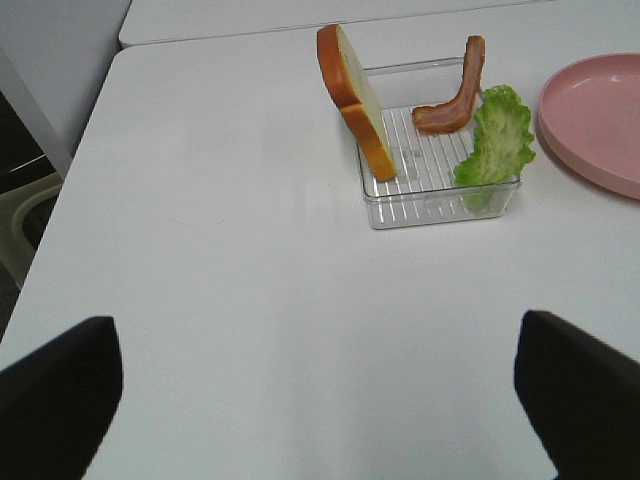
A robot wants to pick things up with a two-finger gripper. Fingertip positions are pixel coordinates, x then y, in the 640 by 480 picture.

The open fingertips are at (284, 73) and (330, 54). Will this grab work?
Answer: No

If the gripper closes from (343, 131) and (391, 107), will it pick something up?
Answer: No

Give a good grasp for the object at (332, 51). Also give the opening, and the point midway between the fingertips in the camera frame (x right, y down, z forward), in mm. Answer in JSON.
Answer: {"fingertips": [[310, 97], [357, 75]], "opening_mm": 49, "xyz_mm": [14, -114, 428]}

